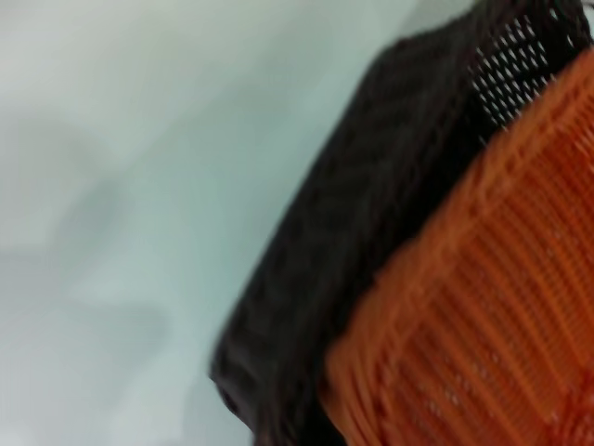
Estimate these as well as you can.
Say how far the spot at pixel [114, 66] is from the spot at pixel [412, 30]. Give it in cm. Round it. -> ~19 cm.
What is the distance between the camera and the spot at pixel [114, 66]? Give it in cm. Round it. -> ~26 cm.
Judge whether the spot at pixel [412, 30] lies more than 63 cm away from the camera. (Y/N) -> N.
